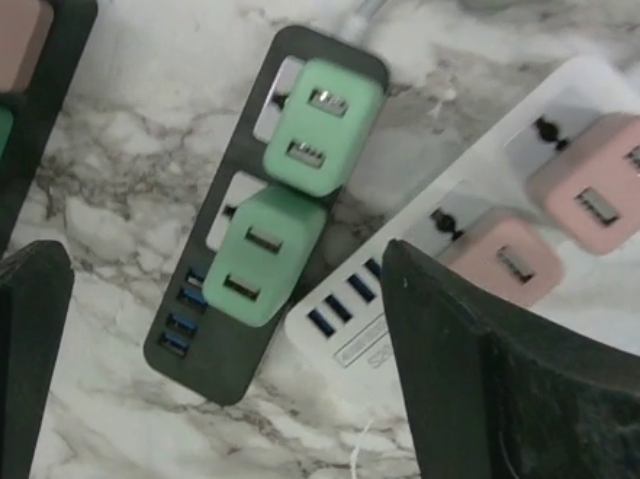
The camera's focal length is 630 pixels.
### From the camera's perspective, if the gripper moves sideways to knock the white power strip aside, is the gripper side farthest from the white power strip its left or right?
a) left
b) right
a) left

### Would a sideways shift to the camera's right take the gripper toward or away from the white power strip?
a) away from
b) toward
b) toward

